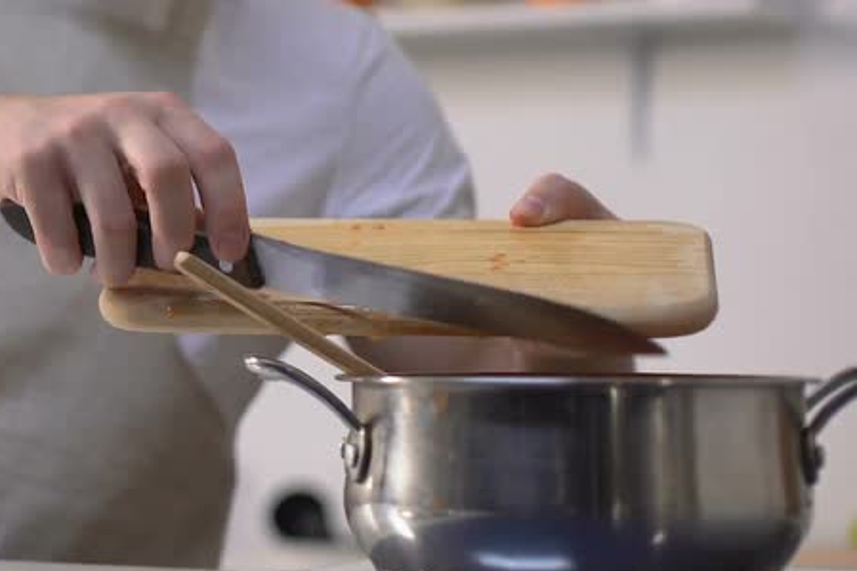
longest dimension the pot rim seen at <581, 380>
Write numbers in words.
Twenty-two centimetres

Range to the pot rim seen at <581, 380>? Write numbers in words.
One hundred ten centimetres

